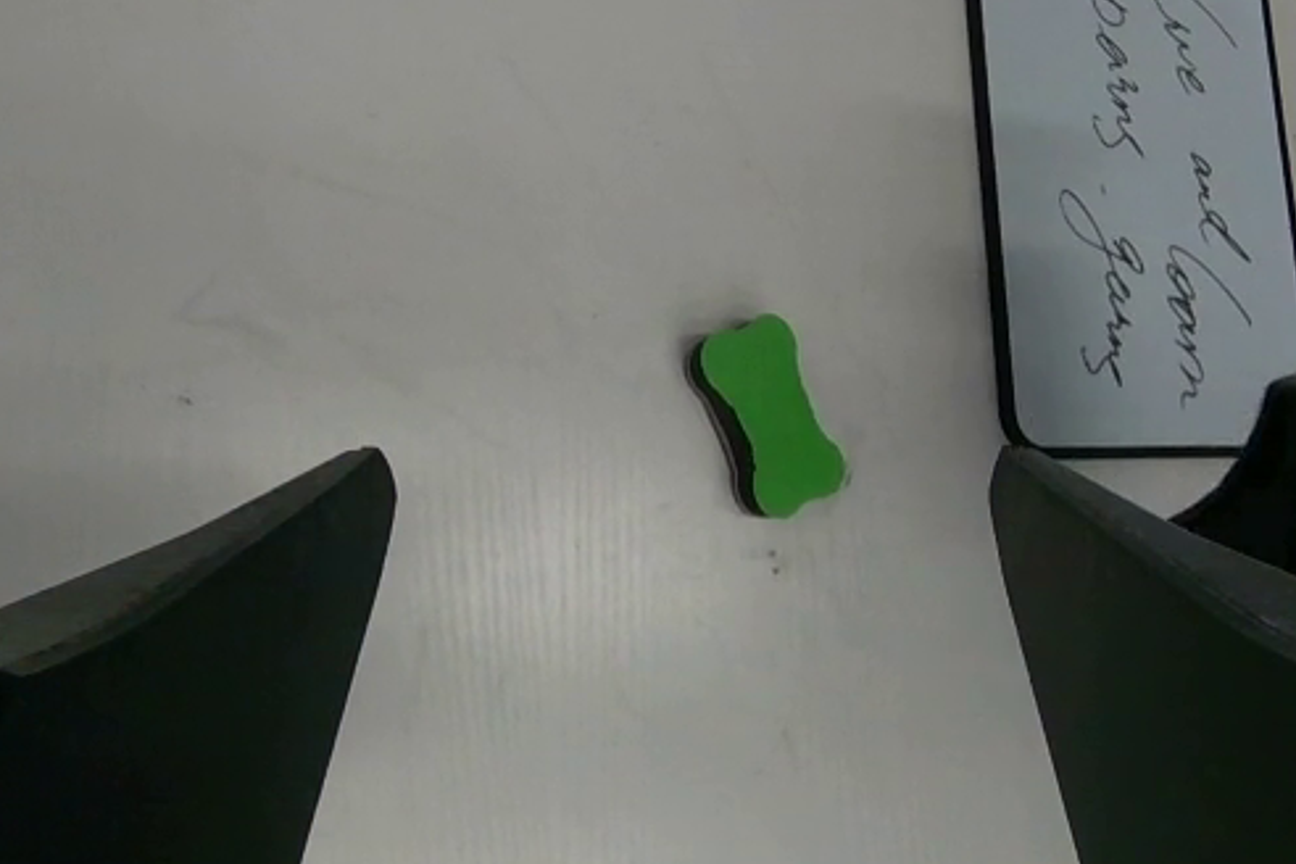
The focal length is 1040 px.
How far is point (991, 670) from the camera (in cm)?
41.4
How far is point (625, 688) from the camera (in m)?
0.352
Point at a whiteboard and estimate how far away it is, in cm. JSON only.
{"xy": [1128, 117], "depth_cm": 50.3}
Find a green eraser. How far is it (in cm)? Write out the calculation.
Position in the image: (741, 367)
Opposite edges: (732, 329), (802, 506)
Size in the image = sqrt((802 - 732)^2 + (506 - 329)^2) = 190 px
Physical size ≈ 6.9 cm
Distance = focal length * physical size / size in the image = 1040 * 6.9 / 190 = 37.8 cm
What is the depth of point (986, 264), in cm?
44.8
